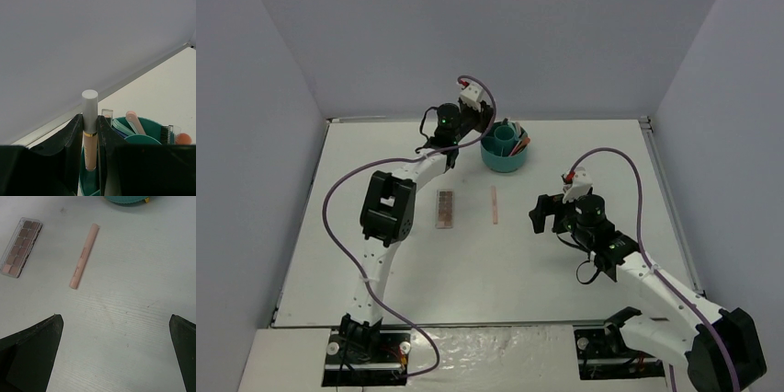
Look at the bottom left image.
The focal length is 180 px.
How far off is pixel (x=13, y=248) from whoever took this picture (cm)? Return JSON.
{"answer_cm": 38.7}
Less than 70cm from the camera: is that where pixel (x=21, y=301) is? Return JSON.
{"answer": true}
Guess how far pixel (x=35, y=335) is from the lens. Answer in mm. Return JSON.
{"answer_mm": 106}
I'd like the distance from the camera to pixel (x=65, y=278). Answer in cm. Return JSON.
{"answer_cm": 33.8}
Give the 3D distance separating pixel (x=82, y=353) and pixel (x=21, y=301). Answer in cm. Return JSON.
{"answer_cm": 15.8}
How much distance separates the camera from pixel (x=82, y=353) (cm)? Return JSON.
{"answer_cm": 29.0}
